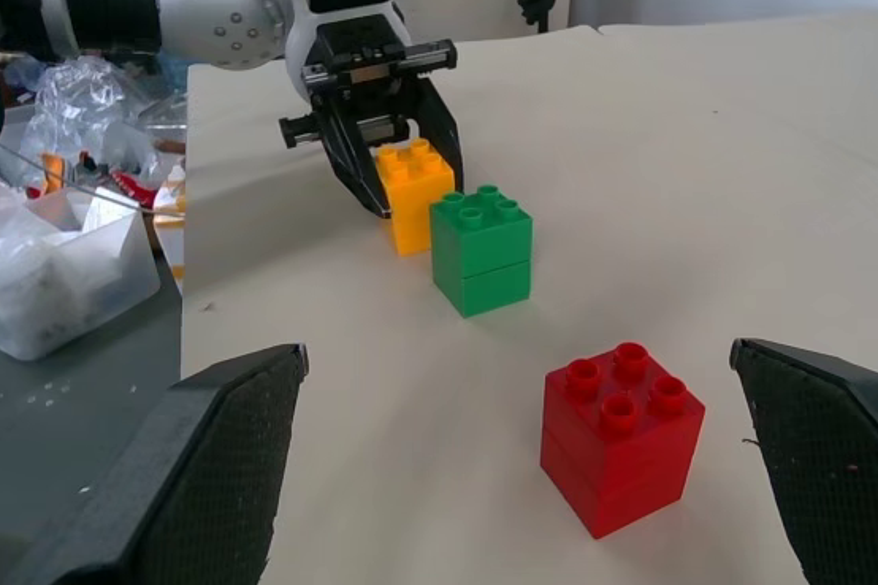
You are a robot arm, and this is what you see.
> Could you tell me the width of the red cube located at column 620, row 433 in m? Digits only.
0.052
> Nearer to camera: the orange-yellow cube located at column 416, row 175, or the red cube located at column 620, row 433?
red cube
